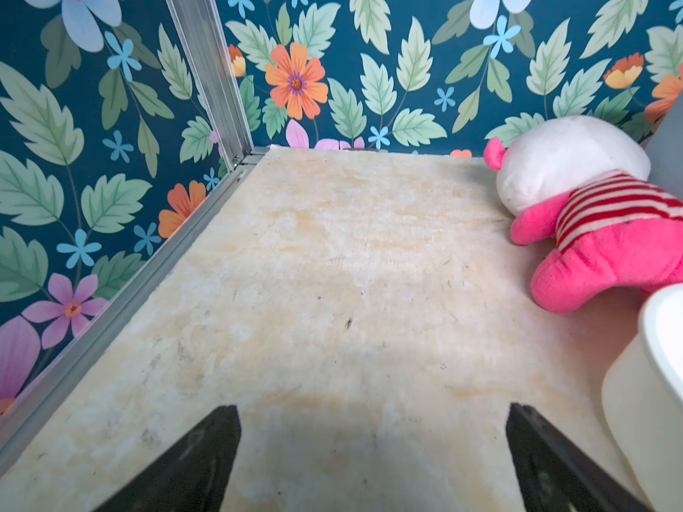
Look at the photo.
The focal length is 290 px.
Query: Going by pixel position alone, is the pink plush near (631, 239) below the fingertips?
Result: no
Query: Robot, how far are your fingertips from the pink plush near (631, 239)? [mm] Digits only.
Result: 183
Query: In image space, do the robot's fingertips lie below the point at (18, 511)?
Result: no
